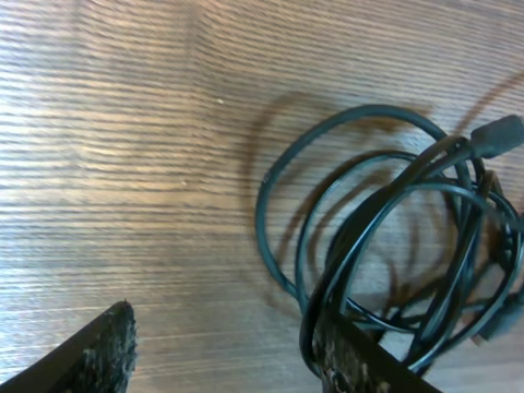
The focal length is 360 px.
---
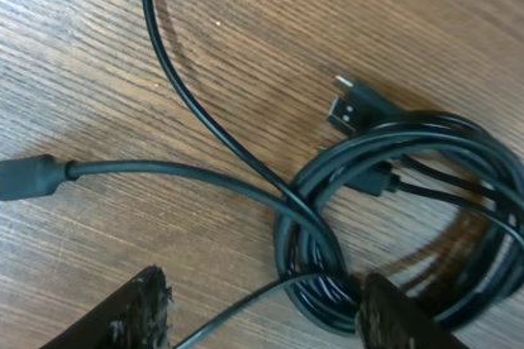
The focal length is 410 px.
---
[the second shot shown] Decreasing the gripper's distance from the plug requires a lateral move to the left.
